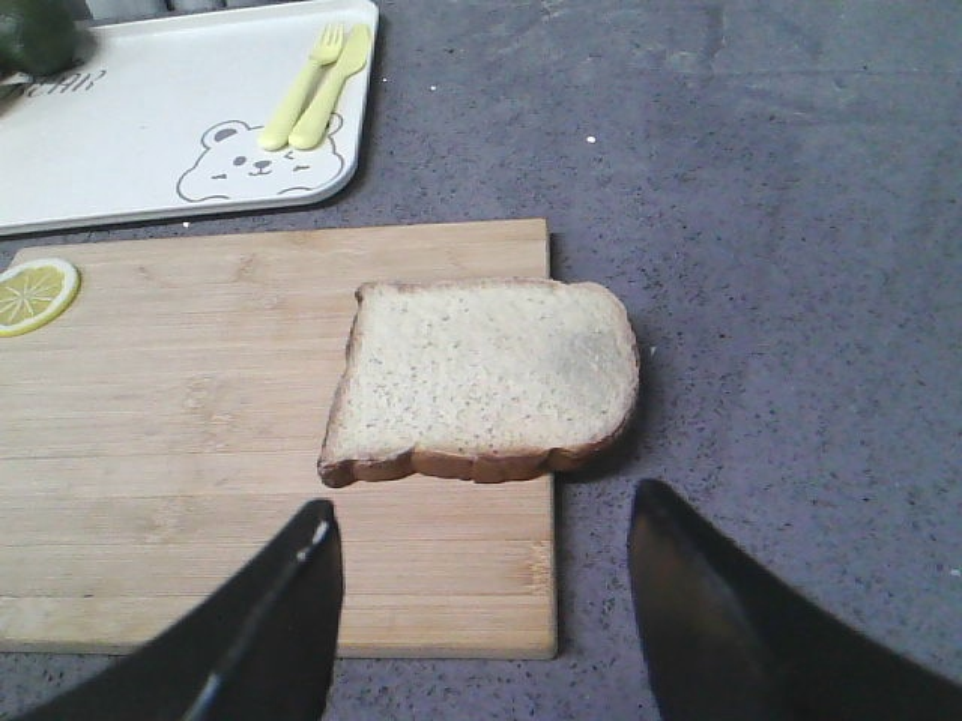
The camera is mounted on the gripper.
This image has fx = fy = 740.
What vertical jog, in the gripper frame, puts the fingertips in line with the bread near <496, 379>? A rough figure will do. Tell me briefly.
The gripper should go 6 centimeters down.
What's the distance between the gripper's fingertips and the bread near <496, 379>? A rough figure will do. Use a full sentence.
The Euclidean distance from the gripper fingertips to the bread near <496, 379> is 22 centimeters.
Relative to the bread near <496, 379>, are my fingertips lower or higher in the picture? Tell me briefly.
In the picture, the fingertips appear lower than the bread near <496, 379>.
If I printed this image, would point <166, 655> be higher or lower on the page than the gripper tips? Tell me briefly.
In the image, point <166, 655> appears lower than the gripper tips.
